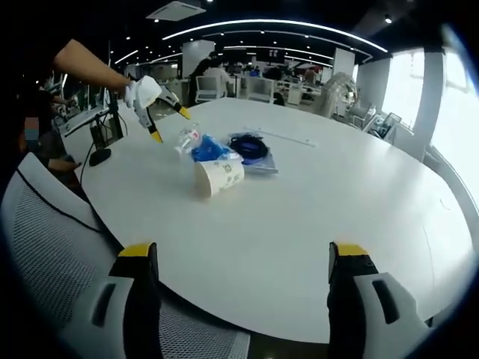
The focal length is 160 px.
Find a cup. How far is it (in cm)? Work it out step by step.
Pixel: (218, 175)
Endpoints: (218, 160), (221, 191)
Apparent size = √((221 − 218)² + (191 − 160)²) = 31 px
Actual size ≈ 6.0 cm
Depth = focal length × actual size / apparent size = 160 × 6.0 / 31 = 31.0 cm
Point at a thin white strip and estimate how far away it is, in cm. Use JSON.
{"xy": [330, 65], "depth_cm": 387.1}
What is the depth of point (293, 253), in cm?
21.7
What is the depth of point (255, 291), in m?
0.170
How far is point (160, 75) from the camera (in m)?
4.382
